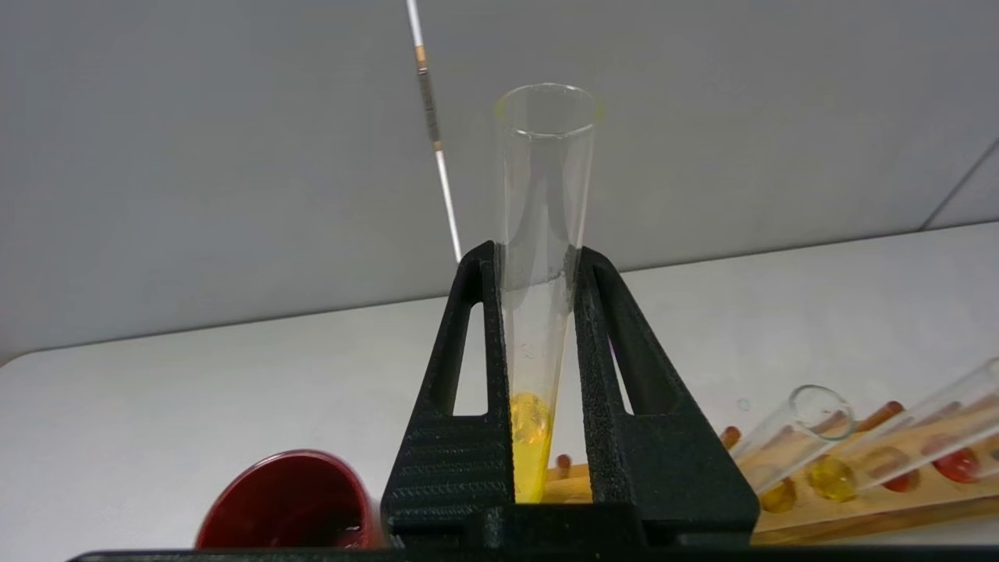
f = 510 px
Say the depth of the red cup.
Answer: Approx. 28.3 centimeters.
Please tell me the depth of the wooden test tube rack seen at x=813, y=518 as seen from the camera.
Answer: Approx. 22.5 centimeters.
